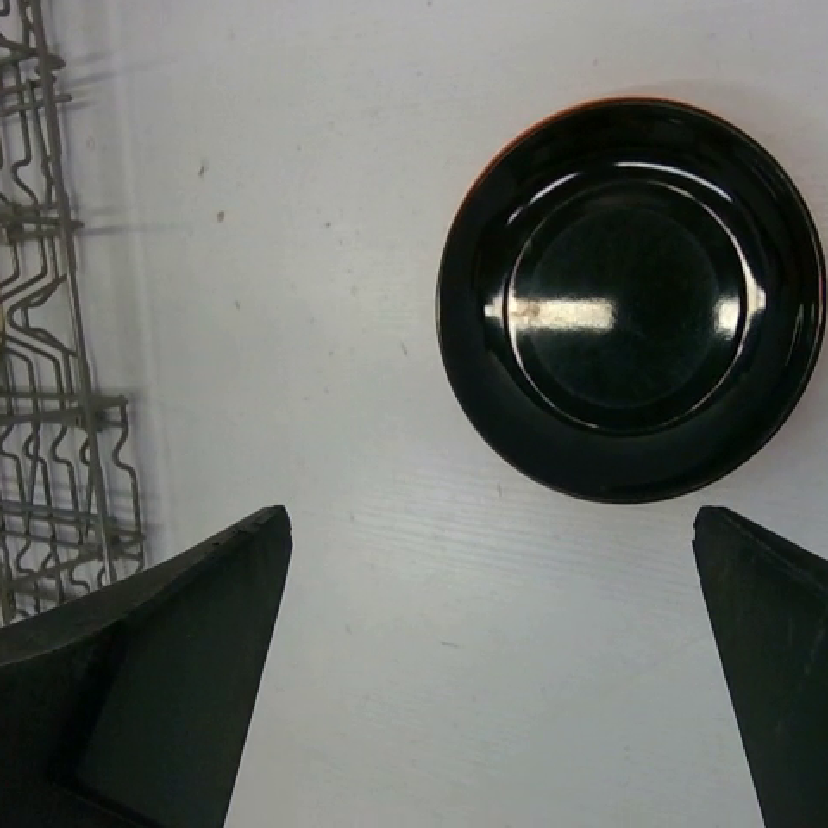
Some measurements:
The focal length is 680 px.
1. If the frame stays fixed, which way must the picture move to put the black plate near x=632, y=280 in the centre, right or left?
Left
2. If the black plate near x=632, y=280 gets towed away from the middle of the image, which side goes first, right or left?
Right
